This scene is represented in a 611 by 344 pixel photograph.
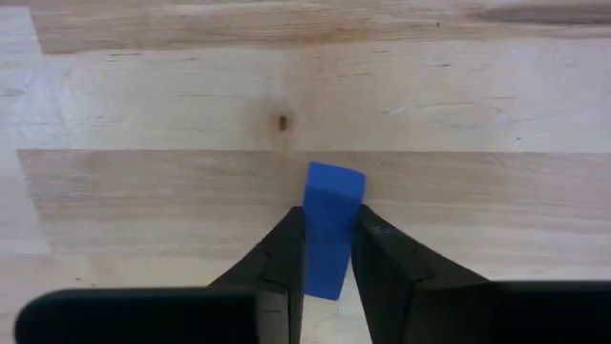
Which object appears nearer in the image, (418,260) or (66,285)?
(418,260)

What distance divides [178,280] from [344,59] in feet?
0.32

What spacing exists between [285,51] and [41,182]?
9.4 centimetres

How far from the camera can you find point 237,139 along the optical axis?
9.7 cm

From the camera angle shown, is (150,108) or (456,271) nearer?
(456,271)

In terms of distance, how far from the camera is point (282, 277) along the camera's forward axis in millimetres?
62

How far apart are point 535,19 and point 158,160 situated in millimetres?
115

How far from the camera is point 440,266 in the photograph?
0.217ft

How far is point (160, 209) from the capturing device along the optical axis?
0.352 feet

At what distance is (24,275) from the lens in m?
0.12

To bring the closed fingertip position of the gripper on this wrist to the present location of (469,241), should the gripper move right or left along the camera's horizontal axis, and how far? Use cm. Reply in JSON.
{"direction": "right", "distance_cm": 4.6}

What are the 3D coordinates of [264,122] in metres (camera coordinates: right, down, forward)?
(-0.012, -0.015, 0.095)

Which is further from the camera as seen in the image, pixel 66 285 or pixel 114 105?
pixel 66 285

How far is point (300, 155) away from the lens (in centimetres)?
9.8

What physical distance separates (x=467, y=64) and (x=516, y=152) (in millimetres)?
32

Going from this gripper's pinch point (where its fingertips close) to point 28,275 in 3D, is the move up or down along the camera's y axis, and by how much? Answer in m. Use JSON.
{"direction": "down", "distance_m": 0.022}

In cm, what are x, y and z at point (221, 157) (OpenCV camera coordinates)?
(-2.6, -0.4, 10.0)

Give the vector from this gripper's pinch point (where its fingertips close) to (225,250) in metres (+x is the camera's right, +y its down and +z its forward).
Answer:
(-0.039, 0.010, 0.003)

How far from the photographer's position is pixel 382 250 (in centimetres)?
7.6

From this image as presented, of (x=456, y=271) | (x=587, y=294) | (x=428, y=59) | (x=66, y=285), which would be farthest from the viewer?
(x=66, y=285)

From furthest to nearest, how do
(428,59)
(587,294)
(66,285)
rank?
(66,285), (428,59), (587,294)

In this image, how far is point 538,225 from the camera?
0.339ft

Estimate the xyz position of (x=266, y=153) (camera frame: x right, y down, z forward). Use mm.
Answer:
(-12, -6, 98)

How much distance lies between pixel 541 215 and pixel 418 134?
0.169 feet

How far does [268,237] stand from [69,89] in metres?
0.08

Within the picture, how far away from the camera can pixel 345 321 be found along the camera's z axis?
4.82 inches

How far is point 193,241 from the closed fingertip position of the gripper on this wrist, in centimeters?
5.0
